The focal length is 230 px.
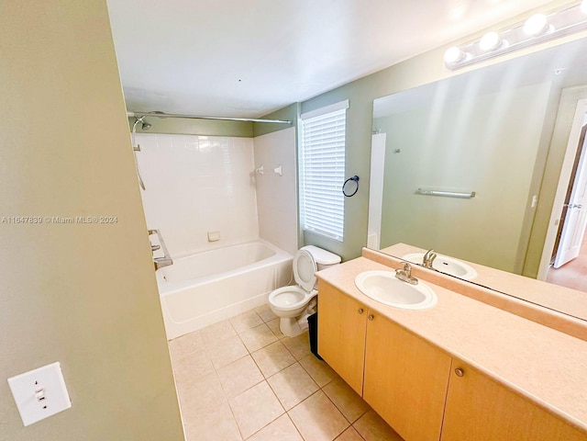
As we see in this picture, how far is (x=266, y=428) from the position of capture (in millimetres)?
1424

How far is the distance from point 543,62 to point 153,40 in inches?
75.8

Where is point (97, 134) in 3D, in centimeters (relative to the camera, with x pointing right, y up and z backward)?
(-41, 18, -48)

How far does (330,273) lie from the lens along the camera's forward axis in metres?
1.66

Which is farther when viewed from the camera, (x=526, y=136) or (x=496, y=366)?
(x=526, y=136)

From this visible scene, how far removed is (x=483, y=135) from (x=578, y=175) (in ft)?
1.39

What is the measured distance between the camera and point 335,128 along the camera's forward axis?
2146mm

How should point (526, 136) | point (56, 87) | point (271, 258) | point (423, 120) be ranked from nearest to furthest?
point (56, 87) < point (526, 136) < point (423, 120) < point (271, 258)

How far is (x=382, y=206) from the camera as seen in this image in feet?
6.04

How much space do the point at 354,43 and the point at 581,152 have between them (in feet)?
3.99

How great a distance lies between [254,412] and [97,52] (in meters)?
1.92

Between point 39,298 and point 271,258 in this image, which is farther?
point 271,258

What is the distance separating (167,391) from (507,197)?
1.69m

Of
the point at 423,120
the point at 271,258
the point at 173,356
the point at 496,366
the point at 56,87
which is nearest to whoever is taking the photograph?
the point at 56,87

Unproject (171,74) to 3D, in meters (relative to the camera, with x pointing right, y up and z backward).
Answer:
(-0.88, 1.04, -1.66)

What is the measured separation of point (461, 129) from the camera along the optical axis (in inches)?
52.3

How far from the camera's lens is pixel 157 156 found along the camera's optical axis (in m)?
2.77

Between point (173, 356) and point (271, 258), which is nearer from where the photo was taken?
point (173, 356)

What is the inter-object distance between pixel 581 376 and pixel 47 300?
1.62 m

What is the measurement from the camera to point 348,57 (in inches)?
58.3

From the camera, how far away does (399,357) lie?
116 cm

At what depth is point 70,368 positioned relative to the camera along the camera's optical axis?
1.70 ft

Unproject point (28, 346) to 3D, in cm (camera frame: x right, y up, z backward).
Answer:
(-54, -26, -47)
